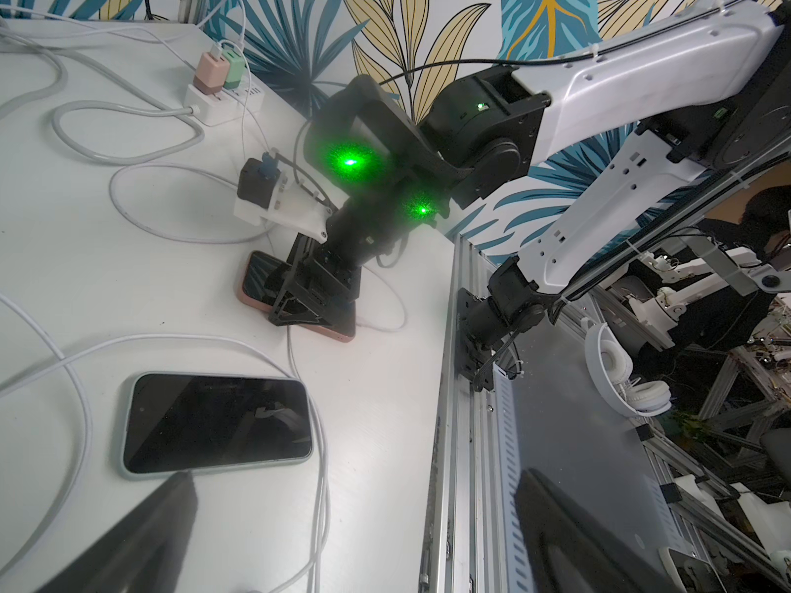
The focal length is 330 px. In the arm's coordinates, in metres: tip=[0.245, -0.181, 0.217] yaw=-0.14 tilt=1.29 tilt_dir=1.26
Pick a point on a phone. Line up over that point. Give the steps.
Phone: pixel (202, 423)
Going straight down, the gripper lands at: (194, 575)
Gap right in the image ≈ -0.024 m, ignoring height (the point only appears right of the landing spot because of the viewpoint)
Gap up in the image ≈ 0.091 m
Image right, in the arm's axes = (cos(yaw), sin(yaw)) = (cos(-0.14), sin(-0.14)) = (0.990, -0.140)
Image up, in the arm's axes = (-sin(yaw), cos(yaw)) = (0.140, 0.990)
Move = gap right * image right + gap up * image up = -0.024 * (0.990, -0.140) + 0.091 * (0.140, 0.990) = (-0.011, 0.093) m
Goal = tip + move = (0.245, -0.181) + (-0.011, 0.093) = (0.234, -0.088) m
Distance to move = sqrt((-0.011)^2 + 0.093^2) = 0.094 m
Lined up already (within 0.02 m)? 0.094 >= 0.02, so no
